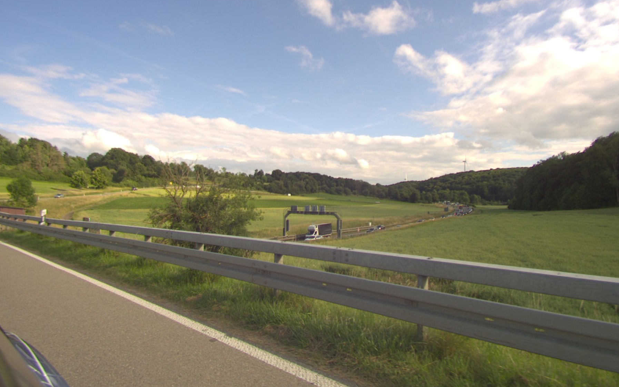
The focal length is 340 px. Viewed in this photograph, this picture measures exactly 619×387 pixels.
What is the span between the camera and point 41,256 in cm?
1121

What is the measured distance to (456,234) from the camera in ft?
217

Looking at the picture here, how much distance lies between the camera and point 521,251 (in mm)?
42092

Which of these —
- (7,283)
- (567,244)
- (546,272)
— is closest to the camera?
(7,283)

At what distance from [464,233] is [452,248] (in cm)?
2410

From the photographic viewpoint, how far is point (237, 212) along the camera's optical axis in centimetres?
2306

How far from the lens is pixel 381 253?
45.4m

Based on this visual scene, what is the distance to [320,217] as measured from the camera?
67163mm

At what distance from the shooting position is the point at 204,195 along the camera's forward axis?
23.5 m

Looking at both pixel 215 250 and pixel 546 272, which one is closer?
pixel 215 250

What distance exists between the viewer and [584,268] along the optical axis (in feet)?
104

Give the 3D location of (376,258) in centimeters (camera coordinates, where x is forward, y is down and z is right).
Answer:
(4197, 766, 813)

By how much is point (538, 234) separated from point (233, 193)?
5823 cm

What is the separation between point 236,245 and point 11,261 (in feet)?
36.3

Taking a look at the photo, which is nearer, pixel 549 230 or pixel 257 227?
pixel 257 227

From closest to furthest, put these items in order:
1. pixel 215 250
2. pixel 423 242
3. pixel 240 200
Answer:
1. pixel 215 250
2. pixel 240 200
3. pixel 423 242

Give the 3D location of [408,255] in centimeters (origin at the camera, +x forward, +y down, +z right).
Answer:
(4376, 761, 1251)

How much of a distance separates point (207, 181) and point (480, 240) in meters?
50.2

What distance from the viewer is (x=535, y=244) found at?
46455 millimetres

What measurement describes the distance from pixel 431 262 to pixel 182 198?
27288 millimetres

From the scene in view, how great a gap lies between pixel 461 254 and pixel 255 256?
3017 cm

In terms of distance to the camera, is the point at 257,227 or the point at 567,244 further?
the point at 567,244

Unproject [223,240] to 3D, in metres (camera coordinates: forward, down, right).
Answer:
(21.28, 2.80, -5.32)
